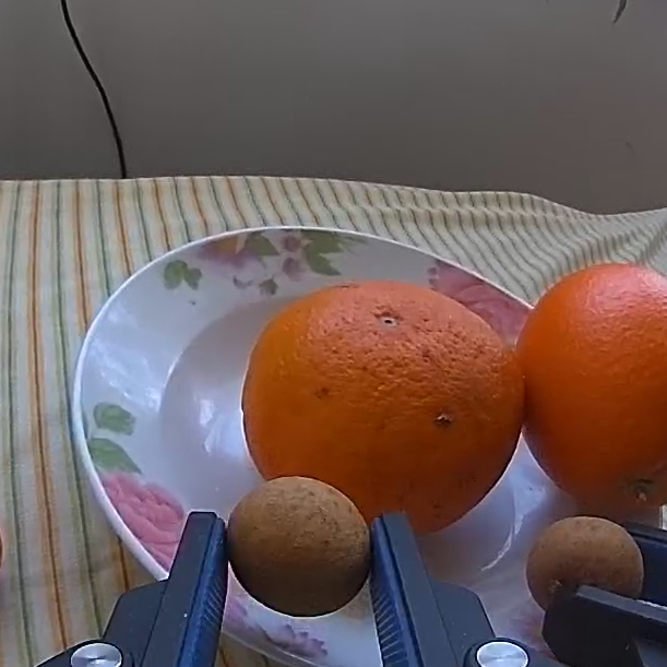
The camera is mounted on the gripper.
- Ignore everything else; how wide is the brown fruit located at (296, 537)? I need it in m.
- I'd say 0.024 metres.
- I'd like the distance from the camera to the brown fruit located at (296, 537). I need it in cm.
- The brown fruit located at (296, 537) sits about 10.8 centimetres away.
